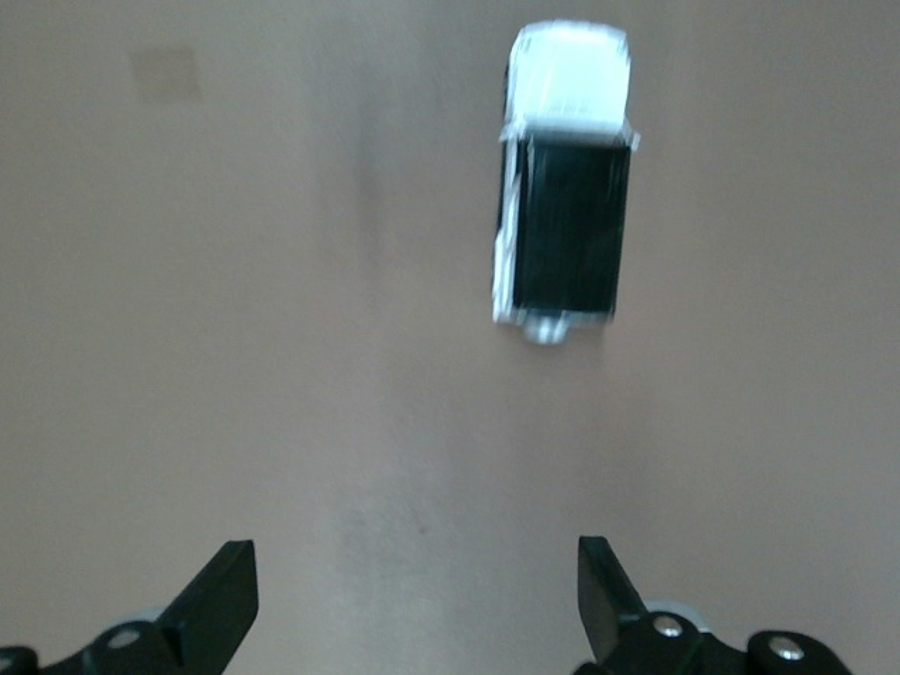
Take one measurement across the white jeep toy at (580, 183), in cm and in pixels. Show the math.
Actual size ≈ 5.1 cm
Endpoints: (501, 177), (628, 188)
Size in pixels = √((628 - 501)² + (188 - 177)²) = 127 px
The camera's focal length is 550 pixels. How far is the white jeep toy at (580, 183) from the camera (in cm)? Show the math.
Distance = focal length × actual size / size in pixels = 550 × 5.1 / 127 = 22.1 cm
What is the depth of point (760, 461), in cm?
28.8
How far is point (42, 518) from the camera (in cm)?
28.6
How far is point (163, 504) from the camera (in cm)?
28.6
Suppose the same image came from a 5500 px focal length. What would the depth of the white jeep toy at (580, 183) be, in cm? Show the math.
Distance = focal length × actual size / size in pixels = 5500 × 5.1 / 127 = 220.9 cm
